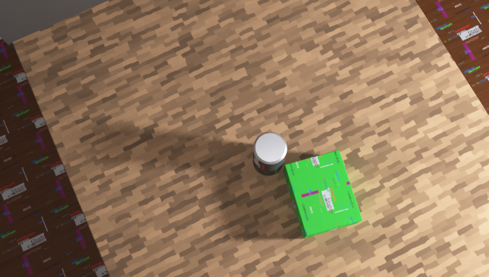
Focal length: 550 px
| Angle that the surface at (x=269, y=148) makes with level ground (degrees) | 0 |
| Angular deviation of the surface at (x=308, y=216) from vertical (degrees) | 90 |
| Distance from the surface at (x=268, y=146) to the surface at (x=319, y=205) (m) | 0.160 |
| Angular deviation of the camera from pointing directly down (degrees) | 15 |
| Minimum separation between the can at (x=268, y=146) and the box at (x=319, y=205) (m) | 0.006 |
